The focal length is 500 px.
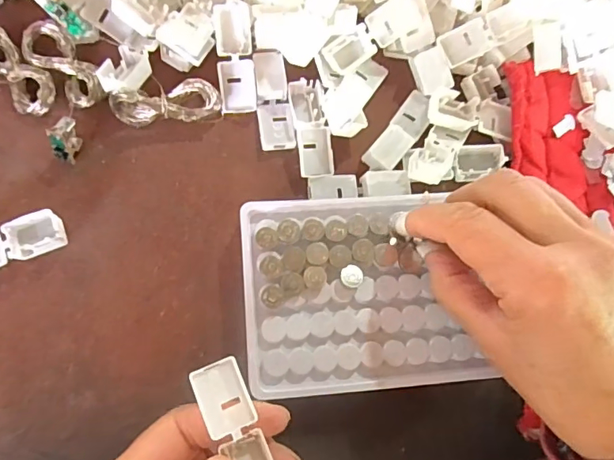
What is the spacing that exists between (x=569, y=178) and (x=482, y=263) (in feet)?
0.437

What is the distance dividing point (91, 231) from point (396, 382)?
0.174 metres

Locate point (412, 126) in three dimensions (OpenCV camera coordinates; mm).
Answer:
(61, -60, 287)

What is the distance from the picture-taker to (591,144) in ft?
0.969

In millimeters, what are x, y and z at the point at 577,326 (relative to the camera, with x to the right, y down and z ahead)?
(94, 34, 175)

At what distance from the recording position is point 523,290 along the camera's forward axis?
0.591ft

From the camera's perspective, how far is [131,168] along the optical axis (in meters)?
0.268

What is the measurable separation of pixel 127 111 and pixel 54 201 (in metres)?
0.062

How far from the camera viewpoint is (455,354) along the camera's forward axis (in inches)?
9.74

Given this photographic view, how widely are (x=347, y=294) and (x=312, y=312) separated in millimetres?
19

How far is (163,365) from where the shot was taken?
24.8 cm

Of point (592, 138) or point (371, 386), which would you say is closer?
point (371, 386)

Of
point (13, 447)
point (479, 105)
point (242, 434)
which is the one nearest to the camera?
point (242, 434)

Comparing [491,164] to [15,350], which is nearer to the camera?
[15,350]

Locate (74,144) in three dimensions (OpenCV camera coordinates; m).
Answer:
(-0.125, -0.046, 0.263)

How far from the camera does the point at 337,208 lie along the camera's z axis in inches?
10.14

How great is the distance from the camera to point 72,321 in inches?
9.74

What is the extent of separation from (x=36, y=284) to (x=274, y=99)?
0.160 metres

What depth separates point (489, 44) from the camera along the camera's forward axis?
0.941 feet

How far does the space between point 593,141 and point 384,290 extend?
0.160 meters

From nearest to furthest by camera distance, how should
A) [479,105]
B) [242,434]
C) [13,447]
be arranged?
[242,434], [13,447], [479,105]

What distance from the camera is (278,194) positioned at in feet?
0.904
